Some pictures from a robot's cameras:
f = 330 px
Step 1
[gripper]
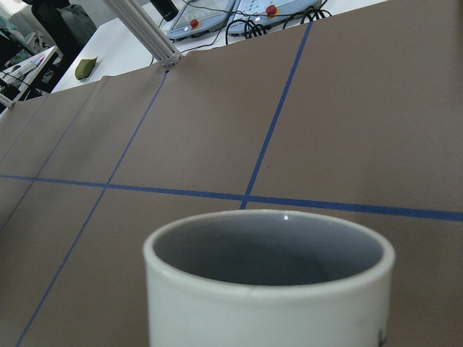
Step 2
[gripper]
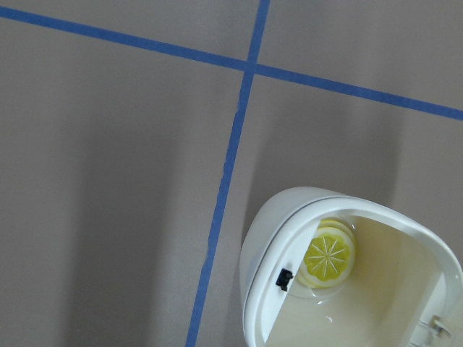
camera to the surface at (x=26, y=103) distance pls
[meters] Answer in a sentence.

It's roughly 0.328 meters from the lens.

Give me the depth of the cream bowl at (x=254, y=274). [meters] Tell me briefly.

Roughly 0.217 meters.

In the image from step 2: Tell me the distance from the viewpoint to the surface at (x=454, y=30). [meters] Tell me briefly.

About 0.342 meters from the camera.

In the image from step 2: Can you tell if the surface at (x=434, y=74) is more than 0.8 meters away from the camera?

no

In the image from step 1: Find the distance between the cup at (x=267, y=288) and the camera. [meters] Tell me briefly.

Maybe 0.087 meters.

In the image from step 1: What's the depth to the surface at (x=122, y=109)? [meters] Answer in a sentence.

It's 0.974 meters away.

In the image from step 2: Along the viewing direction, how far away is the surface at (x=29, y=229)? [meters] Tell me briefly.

0.337 meters.

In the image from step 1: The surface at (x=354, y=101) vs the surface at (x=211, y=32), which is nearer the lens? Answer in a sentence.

The closer one is the surface at (x=354, y=101).

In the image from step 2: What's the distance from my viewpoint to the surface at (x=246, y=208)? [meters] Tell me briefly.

Maybe 0.345 meters.

